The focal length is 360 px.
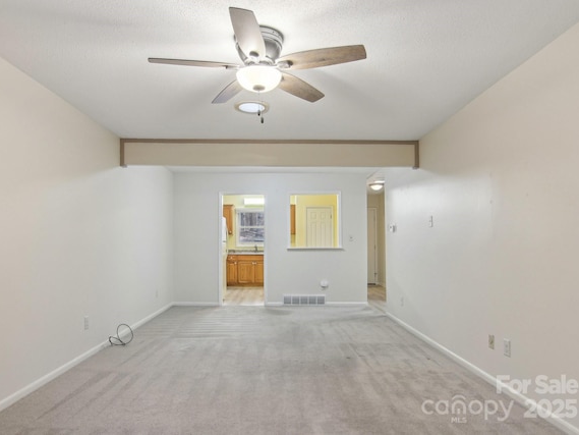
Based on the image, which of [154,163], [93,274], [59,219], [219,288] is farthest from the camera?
[219,288]

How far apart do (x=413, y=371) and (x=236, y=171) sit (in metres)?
4.35

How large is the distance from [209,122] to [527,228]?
2.91m

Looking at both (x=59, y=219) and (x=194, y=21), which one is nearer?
(x=194, y=21)

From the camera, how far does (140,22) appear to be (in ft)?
6.34

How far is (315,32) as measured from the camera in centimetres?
207

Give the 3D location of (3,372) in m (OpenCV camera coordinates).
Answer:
(-1.92, 1.04, 2.35)

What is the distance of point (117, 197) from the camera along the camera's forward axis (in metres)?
4.12

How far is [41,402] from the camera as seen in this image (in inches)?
97.4

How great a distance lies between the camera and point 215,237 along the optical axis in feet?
21.0

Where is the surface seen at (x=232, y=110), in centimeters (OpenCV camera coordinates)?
(-53, -99, 333)

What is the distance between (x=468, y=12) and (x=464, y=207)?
6.04 feet

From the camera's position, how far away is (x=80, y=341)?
131 inches

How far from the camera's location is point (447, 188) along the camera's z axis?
3675mm

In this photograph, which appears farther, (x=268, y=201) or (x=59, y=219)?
(x=268, y=201)

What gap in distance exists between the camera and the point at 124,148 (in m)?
4.22

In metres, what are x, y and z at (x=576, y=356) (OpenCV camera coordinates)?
(1.63, 0.79, 2.12)

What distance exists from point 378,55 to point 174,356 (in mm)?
3181

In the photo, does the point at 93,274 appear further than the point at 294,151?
No

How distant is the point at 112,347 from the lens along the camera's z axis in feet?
12.3

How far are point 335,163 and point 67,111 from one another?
9.40ft

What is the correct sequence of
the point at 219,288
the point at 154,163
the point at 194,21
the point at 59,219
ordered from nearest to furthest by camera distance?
the point at 194,21 → the point at 59,219 → the point at 154,163 → the point at 219,288

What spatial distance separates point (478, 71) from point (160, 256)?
16.0ft
